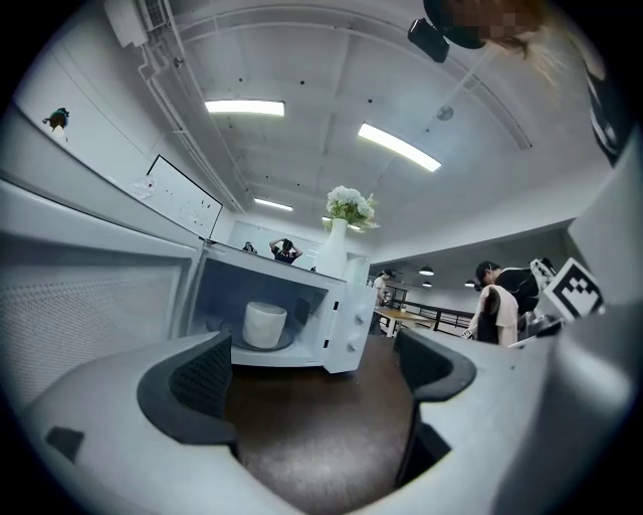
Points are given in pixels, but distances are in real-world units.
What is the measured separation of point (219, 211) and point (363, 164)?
124.15 inches

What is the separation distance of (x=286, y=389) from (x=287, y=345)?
11.8 centimetres

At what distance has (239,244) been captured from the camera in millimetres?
5100

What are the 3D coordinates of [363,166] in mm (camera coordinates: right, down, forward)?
(1007, -2150, 3227)

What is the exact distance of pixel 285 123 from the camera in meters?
2.442

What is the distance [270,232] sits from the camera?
5.412 metres

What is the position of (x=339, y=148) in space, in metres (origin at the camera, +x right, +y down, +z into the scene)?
(0.398, -2.363, 2.881)

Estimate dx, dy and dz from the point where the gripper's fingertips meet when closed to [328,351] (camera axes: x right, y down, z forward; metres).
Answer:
(0.011, 0.196, 0.252)

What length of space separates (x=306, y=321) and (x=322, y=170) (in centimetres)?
414.0

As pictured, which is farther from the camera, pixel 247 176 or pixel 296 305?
pixel 247 176

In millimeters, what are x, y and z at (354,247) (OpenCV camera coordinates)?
(1309, -354, 5862)

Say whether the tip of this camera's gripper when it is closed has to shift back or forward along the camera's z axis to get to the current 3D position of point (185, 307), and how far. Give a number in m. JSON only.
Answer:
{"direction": "forward", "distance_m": 0.097}

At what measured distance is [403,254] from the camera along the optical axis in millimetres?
4074

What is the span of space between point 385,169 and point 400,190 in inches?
34.04

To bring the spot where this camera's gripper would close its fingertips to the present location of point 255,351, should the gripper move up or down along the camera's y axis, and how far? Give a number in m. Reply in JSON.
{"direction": "down", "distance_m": 0.158}

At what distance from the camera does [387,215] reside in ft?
16.551

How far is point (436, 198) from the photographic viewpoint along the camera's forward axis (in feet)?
9.701

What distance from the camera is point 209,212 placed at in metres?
1.865

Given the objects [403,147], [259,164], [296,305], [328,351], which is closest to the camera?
[328,351]

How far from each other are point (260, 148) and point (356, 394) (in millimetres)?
4580

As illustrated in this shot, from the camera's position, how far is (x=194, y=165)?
2624 millimetres

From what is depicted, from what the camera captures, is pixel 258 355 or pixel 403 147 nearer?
pixel 258 355

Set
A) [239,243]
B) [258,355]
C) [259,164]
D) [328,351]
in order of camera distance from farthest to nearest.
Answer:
[239,243] → [259,164] → [328,351] → [258,355]

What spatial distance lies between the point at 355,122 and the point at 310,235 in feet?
13.107

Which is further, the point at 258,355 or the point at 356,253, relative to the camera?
the point at 356,253

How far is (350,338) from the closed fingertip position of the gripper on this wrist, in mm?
302

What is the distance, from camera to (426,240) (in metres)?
3.219
